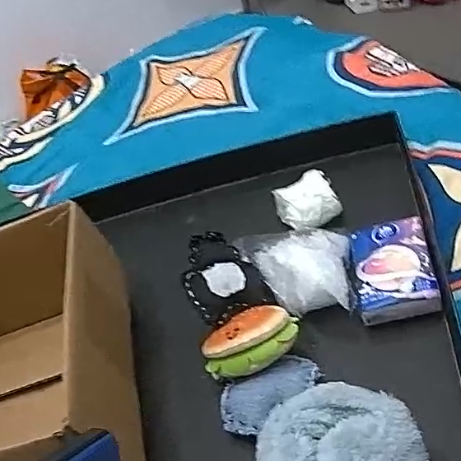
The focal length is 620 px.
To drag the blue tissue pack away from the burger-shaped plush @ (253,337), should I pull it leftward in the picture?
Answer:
no
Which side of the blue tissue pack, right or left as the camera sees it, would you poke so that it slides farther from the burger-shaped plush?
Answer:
left
